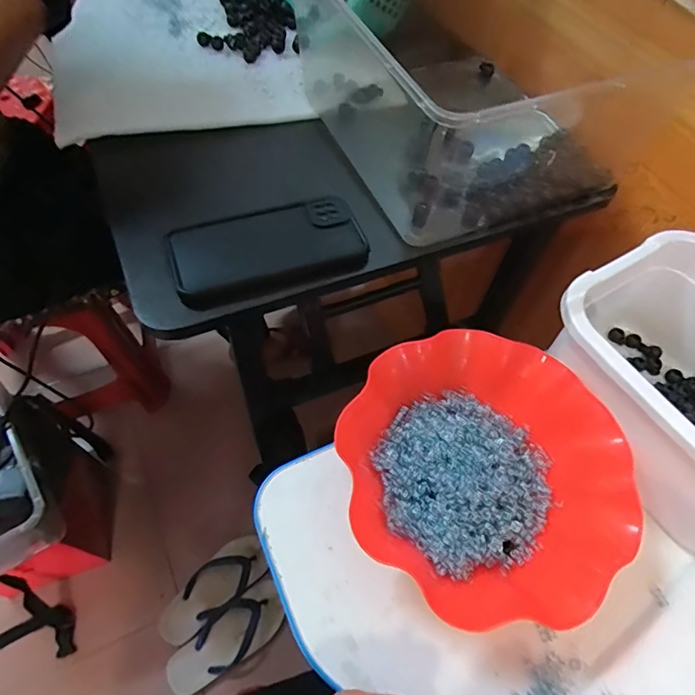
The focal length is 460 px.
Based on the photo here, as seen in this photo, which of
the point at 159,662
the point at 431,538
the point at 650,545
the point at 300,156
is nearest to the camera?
the point at 431,538

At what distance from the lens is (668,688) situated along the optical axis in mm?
338

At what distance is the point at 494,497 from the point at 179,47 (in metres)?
0.592

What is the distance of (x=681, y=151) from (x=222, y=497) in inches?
41.21

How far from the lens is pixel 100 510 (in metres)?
1.007

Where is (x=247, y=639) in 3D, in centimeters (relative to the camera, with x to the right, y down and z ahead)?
(-18.6, 54.2, 85.8)

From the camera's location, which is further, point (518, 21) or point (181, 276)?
point (518, 21)

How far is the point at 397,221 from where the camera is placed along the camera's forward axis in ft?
1.411

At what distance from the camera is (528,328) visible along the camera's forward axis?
657 millimetres

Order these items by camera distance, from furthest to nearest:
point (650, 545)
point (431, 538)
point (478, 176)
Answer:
1. point (478, 176)
2. point (650, 545)
3. point (431, 538)

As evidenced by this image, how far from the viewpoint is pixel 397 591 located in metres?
0.355

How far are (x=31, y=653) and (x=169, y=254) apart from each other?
0.934 meters

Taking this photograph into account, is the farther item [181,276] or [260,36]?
[260,36]

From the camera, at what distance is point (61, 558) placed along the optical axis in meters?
0.890

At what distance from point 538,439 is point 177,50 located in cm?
57.9

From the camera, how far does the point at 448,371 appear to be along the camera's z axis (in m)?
0.427

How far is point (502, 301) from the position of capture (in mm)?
637

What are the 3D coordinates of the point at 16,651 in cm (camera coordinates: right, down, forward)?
(-62.6, 57.6, 87.5)

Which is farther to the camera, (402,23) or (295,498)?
(402,23)

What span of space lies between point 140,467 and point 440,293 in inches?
33.37

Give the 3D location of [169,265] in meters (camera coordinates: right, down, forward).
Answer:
(-0.148, -0.068, 0.383)

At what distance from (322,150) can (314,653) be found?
0.478 metres

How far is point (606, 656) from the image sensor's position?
13.67 inches
